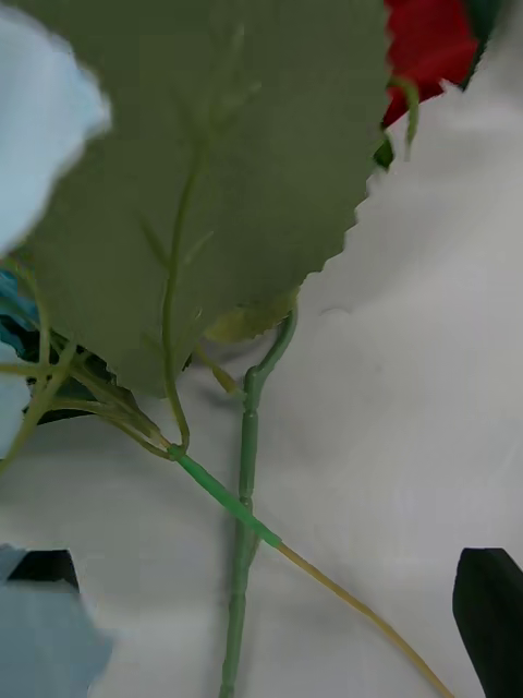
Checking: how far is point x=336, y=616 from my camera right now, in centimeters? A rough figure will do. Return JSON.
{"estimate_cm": 15}
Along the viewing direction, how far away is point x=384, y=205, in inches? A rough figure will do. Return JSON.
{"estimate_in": 6}
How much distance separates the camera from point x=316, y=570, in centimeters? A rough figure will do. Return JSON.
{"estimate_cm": 15}
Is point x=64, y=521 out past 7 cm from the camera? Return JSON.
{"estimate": true}
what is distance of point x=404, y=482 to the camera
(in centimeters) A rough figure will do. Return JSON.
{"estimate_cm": 15}
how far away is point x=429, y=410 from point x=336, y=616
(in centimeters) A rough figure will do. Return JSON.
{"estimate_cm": 8}
